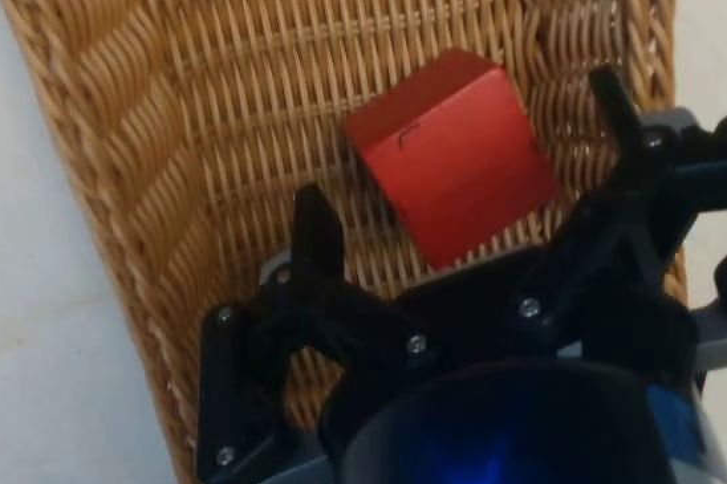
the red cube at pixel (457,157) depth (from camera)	24.7 centimeters.
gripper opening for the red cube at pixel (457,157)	4.9 centimeters.
